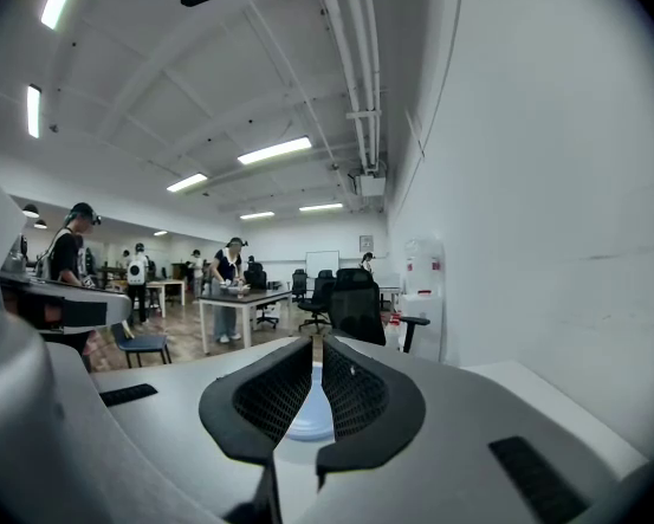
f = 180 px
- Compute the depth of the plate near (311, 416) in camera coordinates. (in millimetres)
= 305
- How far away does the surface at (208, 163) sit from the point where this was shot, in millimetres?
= 3279
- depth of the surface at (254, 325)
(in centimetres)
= 297.5
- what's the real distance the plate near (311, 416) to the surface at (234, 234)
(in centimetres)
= 606.1
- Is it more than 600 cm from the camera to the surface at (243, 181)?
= no
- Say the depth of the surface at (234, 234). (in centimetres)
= 542.8
